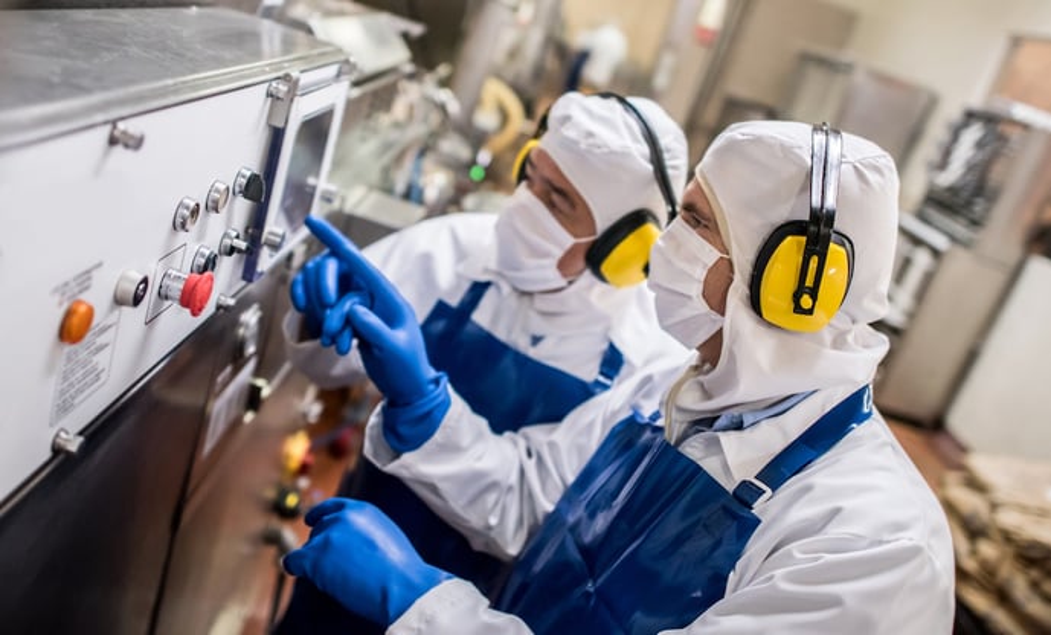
camera depth of the white face mask seen at (684, 284) (centimetres): 91.0
width (the ear muff cushion seen at (787, 275)) (centimetres): 8.8
distance camera to the blue latex glove seen at (379, 339) (centimetres): 94.7
object width the black strap on ear protector seen at (818, 215) (centimetres): 2.1
